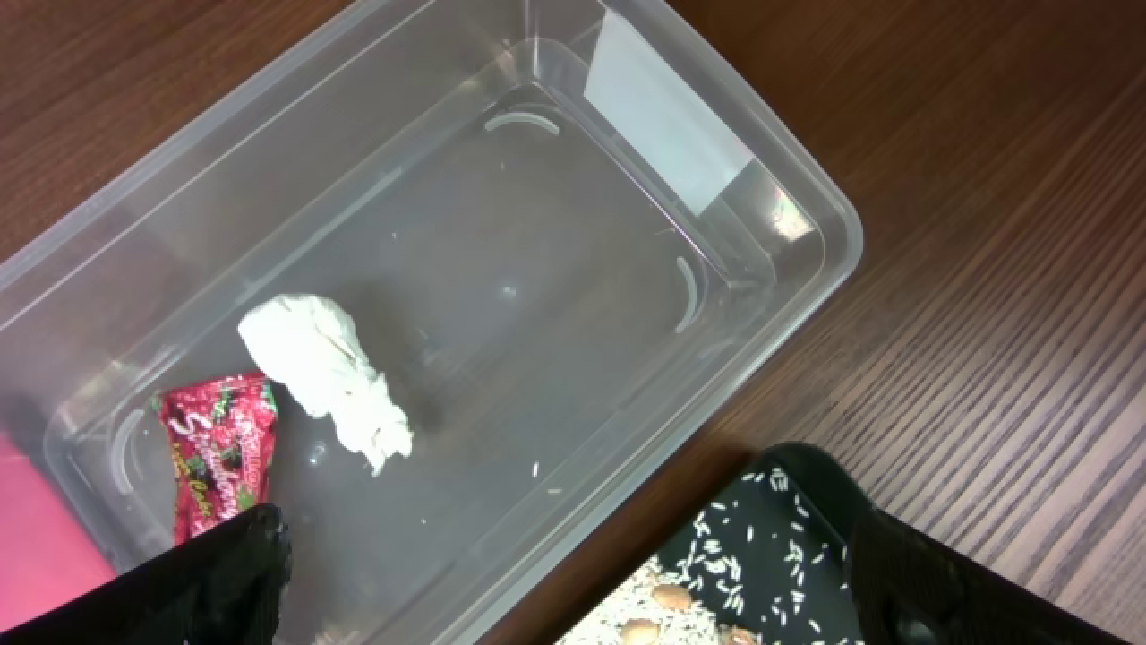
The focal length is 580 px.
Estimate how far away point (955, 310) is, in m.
0.305
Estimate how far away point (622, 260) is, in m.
0.297
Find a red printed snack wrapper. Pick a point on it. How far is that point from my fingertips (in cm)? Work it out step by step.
Where the fingertips would meet: at (566, 533), depth: about 9.5 cm
Red printed snack wrapper: at (217, 412), depth: about 26.3 cm
Forward = object depth - fingertip depth = 26.3 - 9.5 = 16.8 cm
Right of the fingertips: about -16.0 cm
Down from the fingertips: about 0.7 cm
Distance = sqrt(forward^2 + right^2 + down^2) = sqrt(16.8^2 + (-16.0)^2 + 0.7^2) = 23.2 cm
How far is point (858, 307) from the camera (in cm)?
30.3
